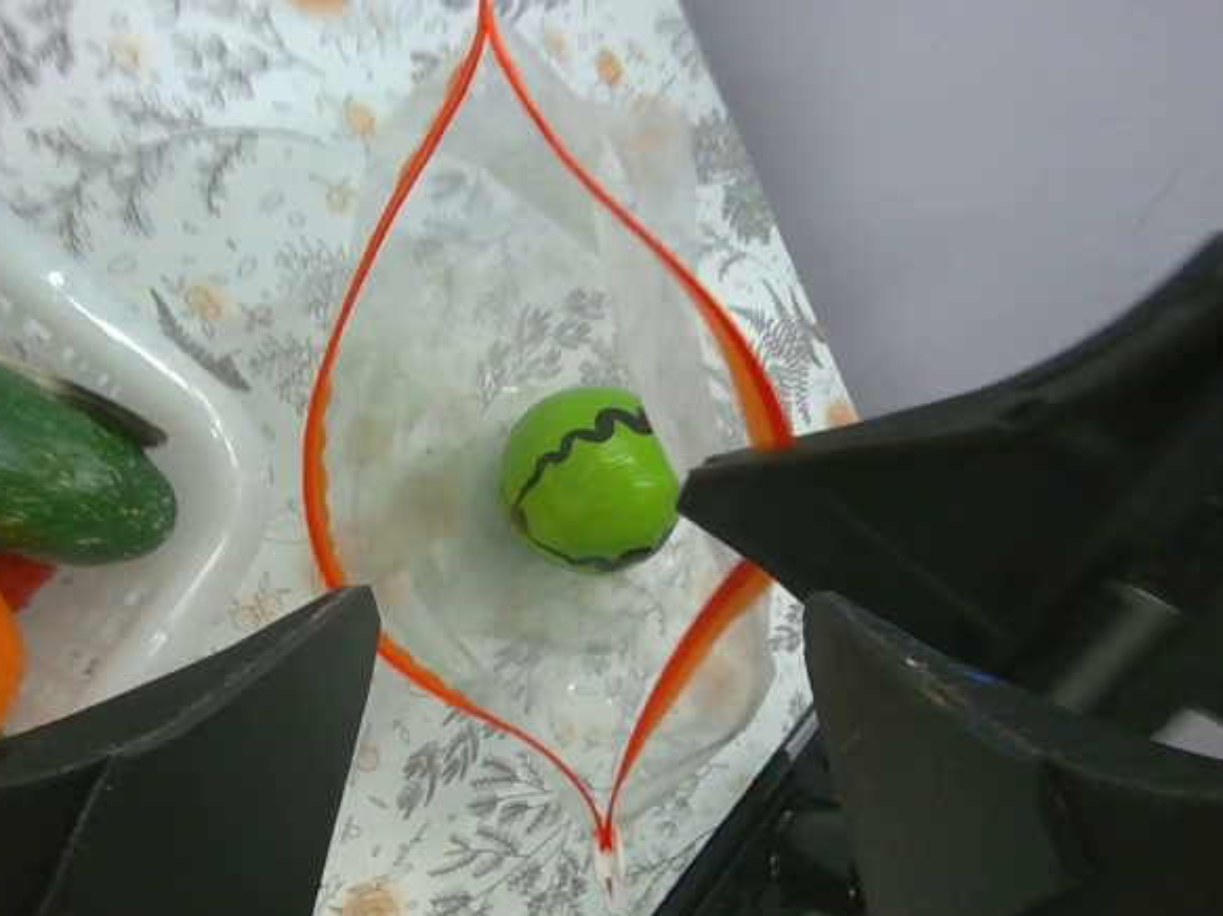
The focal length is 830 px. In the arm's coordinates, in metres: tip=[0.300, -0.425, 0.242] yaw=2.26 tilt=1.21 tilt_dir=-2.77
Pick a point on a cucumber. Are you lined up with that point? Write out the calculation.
Cucumber: pixel (38, 482)
Going straight down, the gripper lands at: (228, 650)
Offset right in the picture ≈ -0.076 m
Offset up in the picture ≈ 0.033 m
Picture right, in the arm's axes = (cos(yaw), sin(yaw)) = (cos(2.26), sin(2.26)) = (-0.636, 0.772)
Picture up, in the arm's axes = (-sin(yaw), cos(yaw)) = (-0.772, -0.636)
Move = offset right · picture right + offset up · picture up = -0.076 · (-0.636, 0.772) + 0.033 · (-0.772, -0.636) = (0.023, -0.080) m
New position = tip + move = (0.300, -0.425) + (0.023, -0.080) = (0.323, -0.505) m
Length of the move = √(0.023² + (-0.080)²) = 0.083 m
Lined up (within 0.02 m)? 0.083 ≥ 0.02, so no
